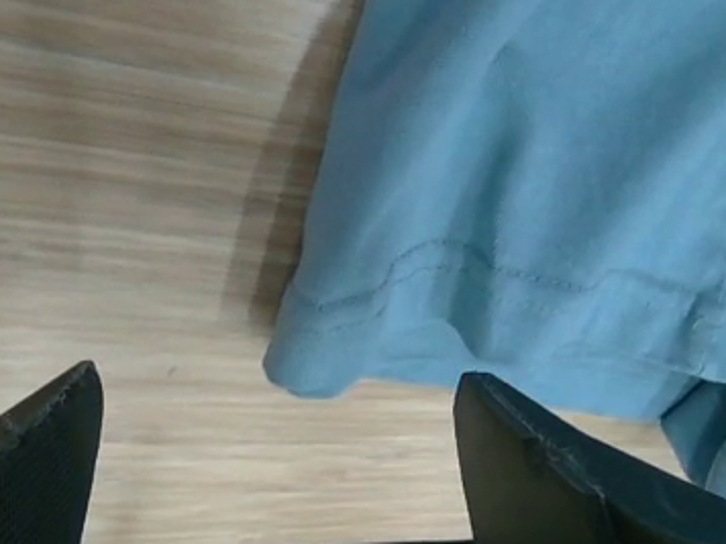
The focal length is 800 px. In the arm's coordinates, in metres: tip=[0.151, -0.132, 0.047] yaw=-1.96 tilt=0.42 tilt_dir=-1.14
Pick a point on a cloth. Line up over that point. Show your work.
Cloth: pixel (637, 172)
Spot straight below the gripper: (234, 280)
Gap right in the image ~ 0.093 m
Gap up in the image ~ 0.020 m
Image right, in the arm's axes = (cos(yaw), sin(yaw)) = (cos(-1.96), sin(-1.96)) = (-0.379, -0.925)
Image up, in the arm's axes = (-sin(yaw), cos(yaw)) = (0.925, -0.379)
Move = gap right * image right + gap up * image up = 0.093 * (-0.379, -0.925) + 0.020 * (0.925, -0.379) = (-0.017, -0.094) m
Target = tip + move = (0.151, -0.132) + (-0.017, -0.094) = (0.134, -0.226) m
Length of the move = sqrt((-0.017)**2 + (-0.094)**2) = 0.096 m
Already lined up (within 0.02 m)? 0.096 >= 0.02, so no
